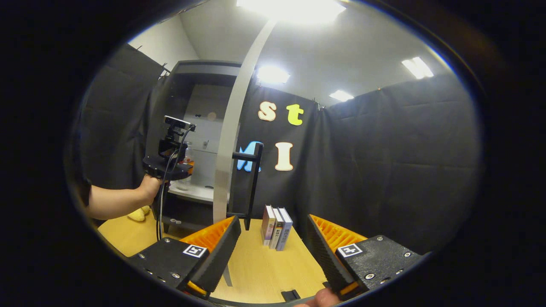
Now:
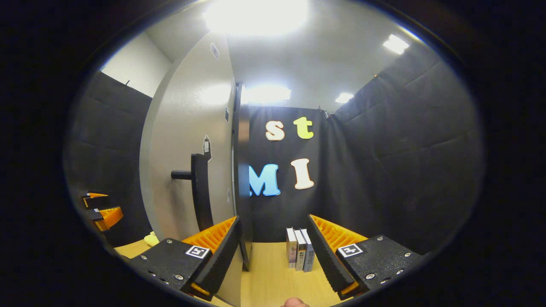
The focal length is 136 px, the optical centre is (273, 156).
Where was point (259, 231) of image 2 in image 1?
[237, 204]
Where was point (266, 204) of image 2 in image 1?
[245, 179]
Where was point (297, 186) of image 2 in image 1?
[277, 167]
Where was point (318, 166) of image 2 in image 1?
[300, 153]
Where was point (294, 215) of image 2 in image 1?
[269, 194]
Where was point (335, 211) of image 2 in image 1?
[306, 198]
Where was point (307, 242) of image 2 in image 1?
[285, 220]
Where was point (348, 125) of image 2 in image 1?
[336, 123]
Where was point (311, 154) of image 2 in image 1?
[295, 140]
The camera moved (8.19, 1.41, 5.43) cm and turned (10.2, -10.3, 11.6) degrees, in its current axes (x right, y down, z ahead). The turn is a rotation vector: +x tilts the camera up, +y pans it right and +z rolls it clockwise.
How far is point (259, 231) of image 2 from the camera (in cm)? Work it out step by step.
Match in image 1: (237, 204)
Lens distortion: too large to triangulate
Estimated depth: about 88.0 cm
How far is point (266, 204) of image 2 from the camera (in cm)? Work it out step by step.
Match in image 1: (245, 179)
Lens distortion: too large to triangulate
Estimated depth: about 97.3 cm
